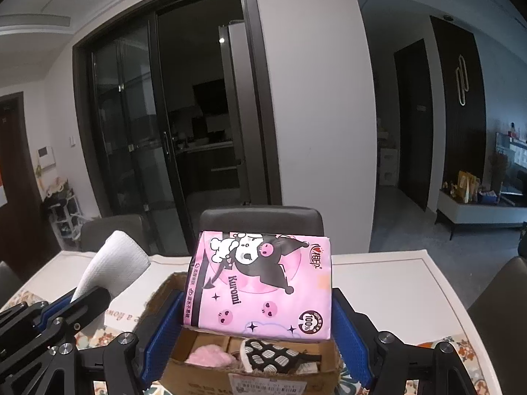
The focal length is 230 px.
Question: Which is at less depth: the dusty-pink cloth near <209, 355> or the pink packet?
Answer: pink packet

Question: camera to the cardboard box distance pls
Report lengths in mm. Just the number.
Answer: 185

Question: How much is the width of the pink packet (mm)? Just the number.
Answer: 71

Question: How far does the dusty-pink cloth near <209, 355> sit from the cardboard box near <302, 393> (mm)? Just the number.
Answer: 150

